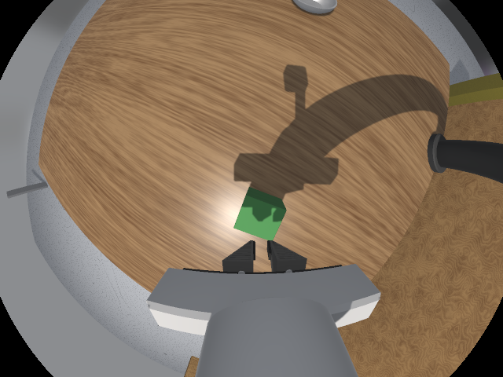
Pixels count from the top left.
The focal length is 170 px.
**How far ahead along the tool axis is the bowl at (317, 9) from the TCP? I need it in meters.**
0.06 meters

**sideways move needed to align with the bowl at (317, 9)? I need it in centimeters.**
right 11 centimeters

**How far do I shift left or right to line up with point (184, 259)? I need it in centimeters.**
left 14 centimeters

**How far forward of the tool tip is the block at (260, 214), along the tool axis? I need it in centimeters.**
4 centimeters

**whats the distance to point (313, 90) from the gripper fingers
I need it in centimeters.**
24 centimeters

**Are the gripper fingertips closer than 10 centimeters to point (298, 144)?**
no

